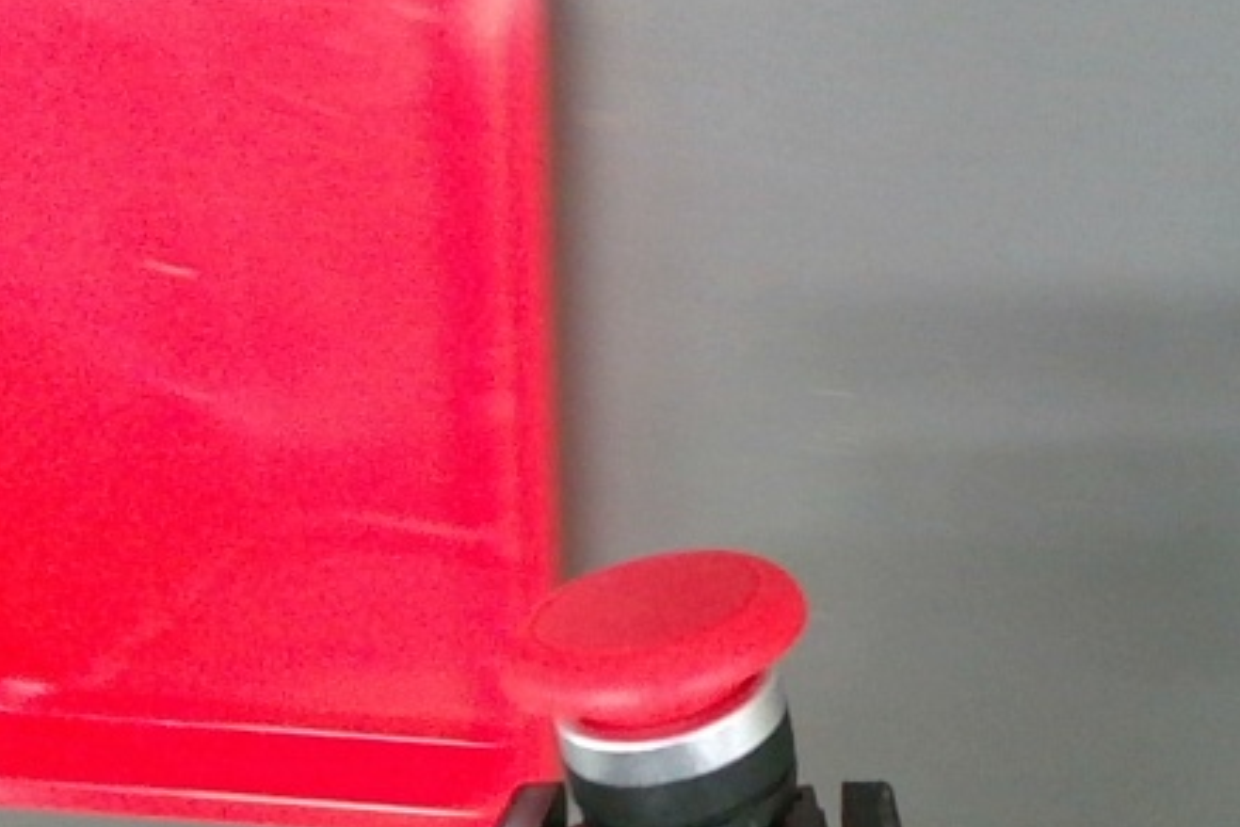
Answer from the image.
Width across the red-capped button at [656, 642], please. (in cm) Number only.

3.6

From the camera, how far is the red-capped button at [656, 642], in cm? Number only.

13.3

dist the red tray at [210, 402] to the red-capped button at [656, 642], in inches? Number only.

12.3

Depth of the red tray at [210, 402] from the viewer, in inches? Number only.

15.0

